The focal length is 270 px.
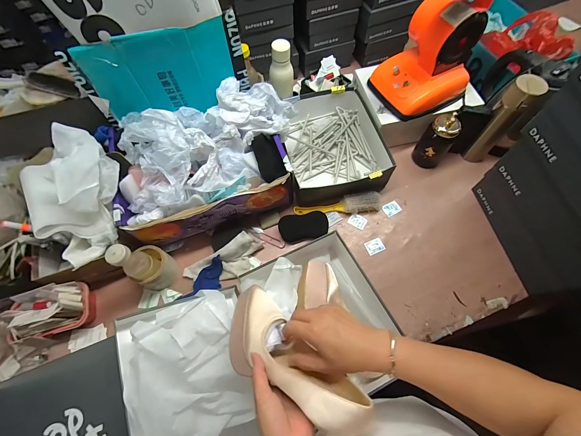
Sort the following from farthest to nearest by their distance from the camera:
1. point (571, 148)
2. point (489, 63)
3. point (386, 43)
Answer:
point (386, 43) → point (489, 63) → point (571, 148)

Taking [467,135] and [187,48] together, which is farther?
[467,135]

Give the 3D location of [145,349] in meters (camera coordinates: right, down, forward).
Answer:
(-0.245, 0.221, 0.458)

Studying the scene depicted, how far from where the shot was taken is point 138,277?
1.945 feet

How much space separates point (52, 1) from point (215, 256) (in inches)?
21.73

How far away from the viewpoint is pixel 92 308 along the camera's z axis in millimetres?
641

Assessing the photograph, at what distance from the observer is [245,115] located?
2.108ft

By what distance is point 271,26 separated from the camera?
0.772 m

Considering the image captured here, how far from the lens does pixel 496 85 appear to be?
2.439ft

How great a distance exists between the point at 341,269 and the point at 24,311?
2.328 feet

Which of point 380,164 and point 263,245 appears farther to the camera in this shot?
point 380,164

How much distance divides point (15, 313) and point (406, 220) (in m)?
0.923

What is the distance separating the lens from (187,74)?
2.042ft

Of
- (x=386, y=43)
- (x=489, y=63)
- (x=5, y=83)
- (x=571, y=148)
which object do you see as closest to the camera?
(x=571, y=148)

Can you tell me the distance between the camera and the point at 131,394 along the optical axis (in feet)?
1.426

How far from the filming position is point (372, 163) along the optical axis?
2.538ft

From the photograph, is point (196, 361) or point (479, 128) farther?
point (479, 128)

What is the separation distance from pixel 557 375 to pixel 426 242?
586 millimetres

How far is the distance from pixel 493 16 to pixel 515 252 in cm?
77.6

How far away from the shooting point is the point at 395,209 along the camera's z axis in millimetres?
728

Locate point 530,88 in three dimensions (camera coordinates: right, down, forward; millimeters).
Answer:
(503, -272, 572)

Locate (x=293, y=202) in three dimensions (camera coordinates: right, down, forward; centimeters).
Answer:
(0.9, -4.4, 75.2)

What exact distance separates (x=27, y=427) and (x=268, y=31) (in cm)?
102.5
